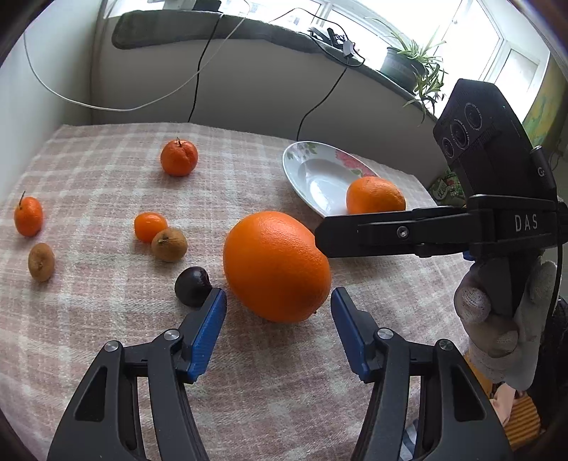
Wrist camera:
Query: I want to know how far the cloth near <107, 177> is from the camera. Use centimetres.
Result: It's about 17.4 cm away.
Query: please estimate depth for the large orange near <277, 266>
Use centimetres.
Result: Looks like 11.3 cm.
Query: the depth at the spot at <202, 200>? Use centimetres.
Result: 20.2 cm from the camera.
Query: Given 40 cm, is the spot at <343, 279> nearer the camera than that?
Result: yes
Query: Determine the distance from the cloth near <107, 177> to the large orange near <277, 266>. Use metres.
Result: 0.210 m or so.
